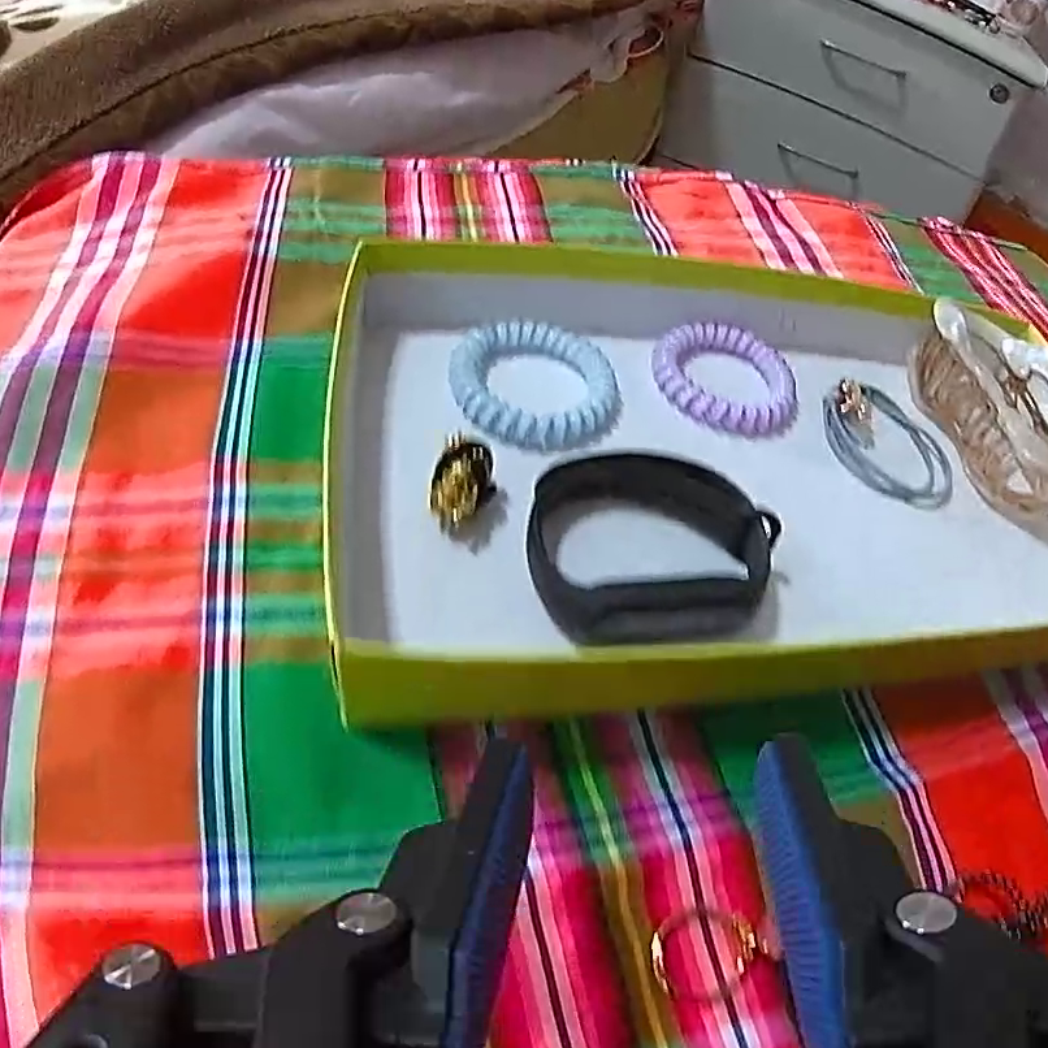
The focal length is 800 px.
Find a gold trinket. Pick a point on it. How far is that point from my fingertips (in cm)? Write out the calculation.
Where the fingertips would meet: pixel (639, 761), depth ≈ 13.1 cm
Gold trinket: pixel (460, 484), depth ≈ 19.8 cm
Forward = object depth - fingertip depth = 19.8 - 13.1 = 6.7 cm
Right of the fingertips ≈ -4.5 cm
Down from the fingertips ≈ -5.2 cm
Total distance = √(forward² + right² + down²) = √(6.7² + (-4.5)² + (-5.2)²) = 9.6 cm
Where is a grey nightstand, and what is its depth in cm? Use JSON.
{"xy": [815, 78], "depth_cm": 78.0}
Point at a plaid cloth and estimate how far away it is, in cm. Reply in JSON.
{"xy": [85, 741], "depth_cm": 14.3}
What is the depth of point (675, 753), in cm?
18.6
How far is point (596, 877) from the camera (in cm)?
16.1
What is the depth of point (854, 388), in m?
0.271
